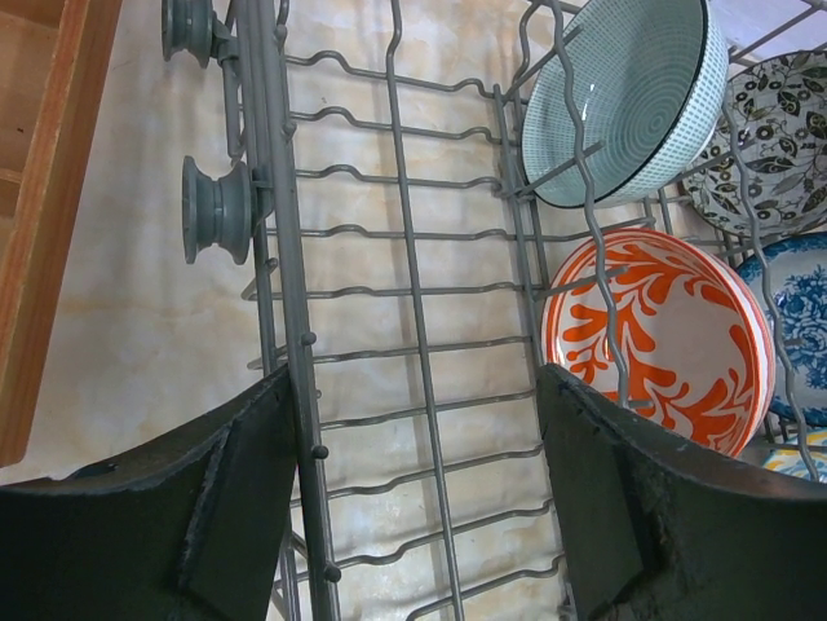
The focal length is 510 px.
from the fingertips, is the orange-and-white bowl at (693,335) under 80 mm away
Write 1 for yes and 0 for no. 0
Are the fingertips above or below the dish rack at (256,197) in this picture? below
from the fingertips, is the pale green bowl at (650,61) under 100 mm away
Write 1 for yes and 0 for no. 0
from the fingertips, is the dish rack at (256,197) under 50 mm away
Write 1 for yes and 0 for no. 0
